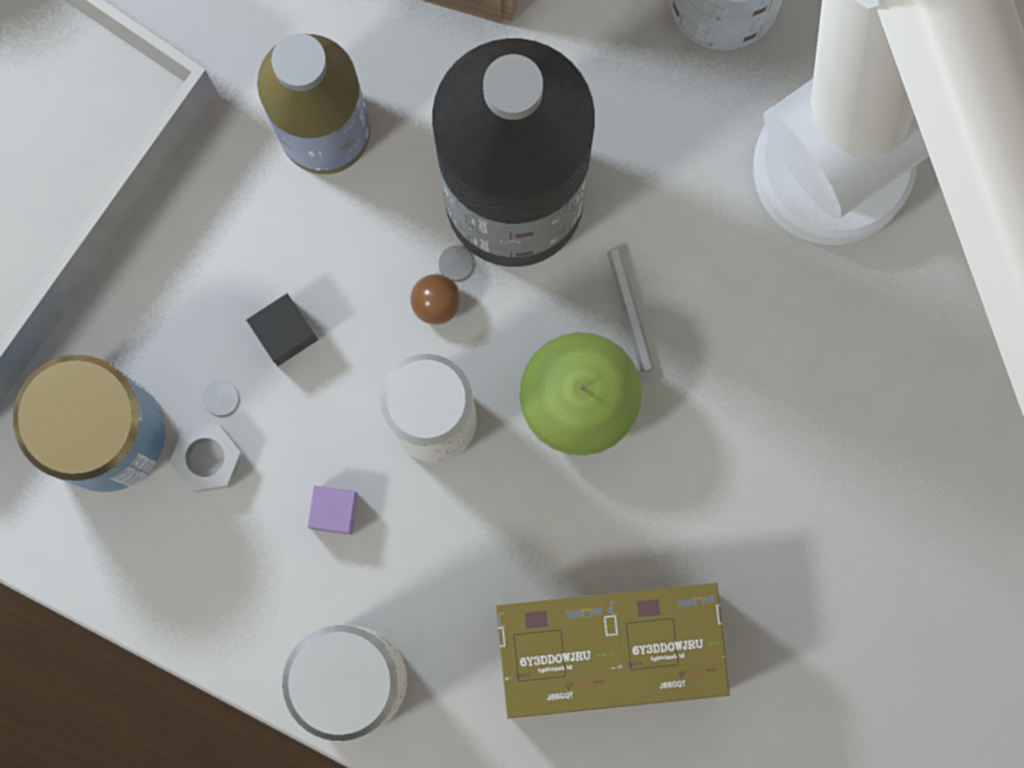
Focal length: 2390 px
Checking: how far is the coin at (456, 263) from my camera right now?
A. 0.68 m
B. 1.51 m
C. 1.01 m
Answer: B. 1.51 m
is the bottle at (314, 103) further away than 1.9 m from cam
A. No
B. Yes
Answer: A. No
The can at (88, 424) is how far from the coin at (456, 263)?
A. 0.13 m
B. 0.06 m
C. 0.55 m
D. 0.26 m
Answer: D. 0.26 m
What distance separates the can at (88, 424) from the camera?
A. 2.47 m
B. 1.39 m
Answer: B. 1.39 m
